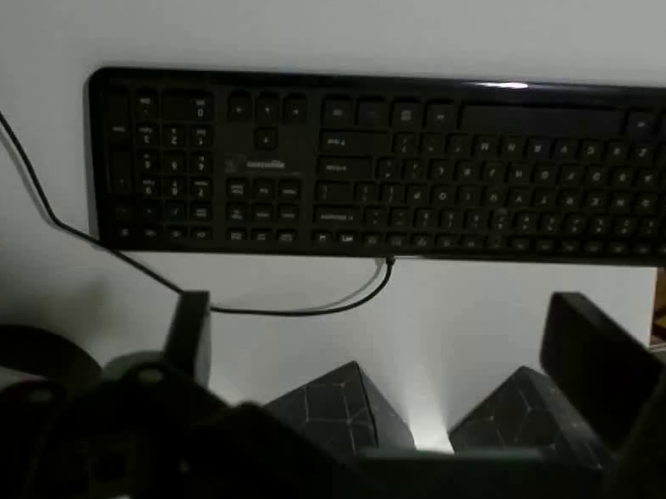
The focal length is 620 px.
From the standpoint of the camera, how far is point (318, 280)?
519 millimetres

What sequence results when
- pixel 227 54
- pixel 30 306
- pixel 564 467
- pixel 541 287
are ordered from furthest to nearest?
pixel 541 287 → pixel 30 306 → pixel 227 54 → pixel 564 467

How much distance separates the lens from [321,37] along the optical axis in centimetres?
41.6

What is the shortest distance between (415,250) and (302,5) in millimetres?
200

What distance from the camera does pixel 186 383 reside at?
0.11 meters

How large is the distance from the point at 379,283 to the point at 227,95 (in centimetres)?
20.6

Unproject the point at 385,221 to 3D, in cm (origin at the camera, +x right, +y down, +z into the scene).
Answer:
(3.8, -2.1, 47.4)

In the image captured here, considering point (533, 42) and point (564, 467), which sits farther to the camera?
point (533, 42)

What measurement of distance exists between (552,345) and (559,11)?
33.2 cm

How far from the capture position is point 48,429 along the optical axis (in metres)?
0.09

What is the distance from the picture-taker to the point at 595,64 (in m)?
0.45

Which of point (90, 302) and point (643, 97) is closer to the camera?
point (643, 97)

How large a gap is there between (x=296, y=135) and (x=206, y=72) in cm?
7.5

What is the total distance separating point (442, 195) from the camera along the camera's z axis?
1.542 feet

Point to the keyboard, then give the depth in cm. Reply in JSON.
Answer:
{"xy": [403, 167], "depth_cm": 45.4}

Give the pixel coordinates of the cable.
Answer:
(269, 313)

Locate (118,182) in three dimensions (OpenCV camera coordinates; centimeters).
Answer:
(-15.5, -4.9, 43.2)

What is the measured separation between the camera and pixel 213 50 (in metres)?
0.41

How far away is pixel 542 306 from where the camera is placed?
22.00 inches
